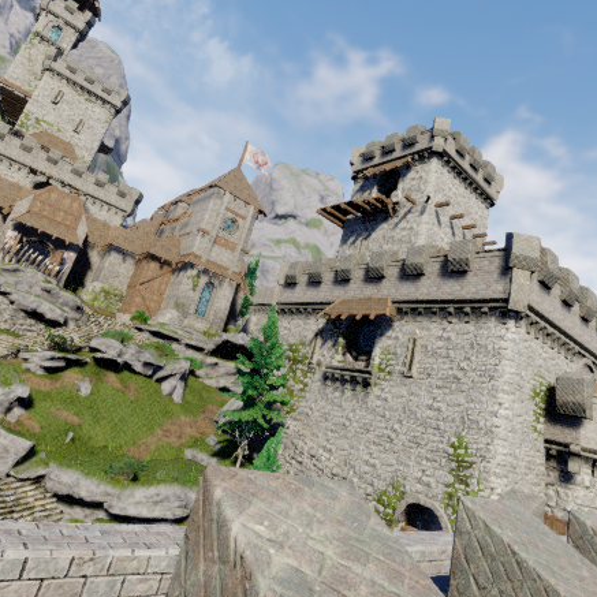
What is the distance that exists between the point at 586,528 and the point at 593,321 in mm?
25912

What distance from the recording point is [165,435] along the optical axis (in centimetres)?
3207

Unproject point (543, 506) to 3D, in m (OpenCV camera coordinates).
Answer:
(9.53, 7.95, 17.34)

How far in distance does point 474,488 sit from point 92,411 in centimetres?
2328

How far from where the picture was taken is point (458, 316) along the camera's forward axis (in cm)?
2356

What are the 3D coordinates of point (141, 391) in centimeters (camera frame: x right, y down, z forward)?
(-1150, 666, 3416)

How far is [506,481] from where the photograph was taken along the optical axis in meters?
19.9

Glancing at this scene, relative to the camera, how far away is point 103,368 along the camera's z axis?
3324 centimetres

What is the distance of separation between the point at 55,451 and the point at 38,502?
3290 millimetres

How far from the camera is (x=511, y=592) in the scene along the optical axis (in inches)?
158

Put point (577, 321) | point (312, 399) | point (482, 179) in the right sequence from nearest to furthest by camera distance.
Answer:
point (577, 321)
point (312, 399)
point (482, 179)

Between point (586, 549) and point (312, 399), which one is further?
point (312, 399)

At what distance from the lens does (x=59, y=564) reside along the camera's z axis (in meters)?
5.40

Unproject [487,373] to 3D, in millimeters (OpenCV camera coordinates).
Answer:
(9294, 3598, 21391)

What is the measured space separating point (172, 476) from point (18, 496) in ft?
23.2

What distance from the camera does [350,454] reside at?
2630 cm

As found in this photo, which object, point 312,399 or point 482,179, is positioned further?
point 482,179

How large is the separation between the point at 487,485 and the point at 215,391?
85.6 ft

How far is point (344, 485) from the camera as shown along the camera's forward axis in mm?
3526

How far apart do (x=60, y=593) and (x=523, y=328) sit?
21585 millimetres

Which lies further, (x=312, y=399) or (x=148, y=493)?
(x=312, y=399)

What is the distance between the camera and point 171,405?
35217 mm

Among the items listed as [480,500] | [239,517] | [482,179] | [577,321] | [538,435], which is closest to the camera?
[239,517]
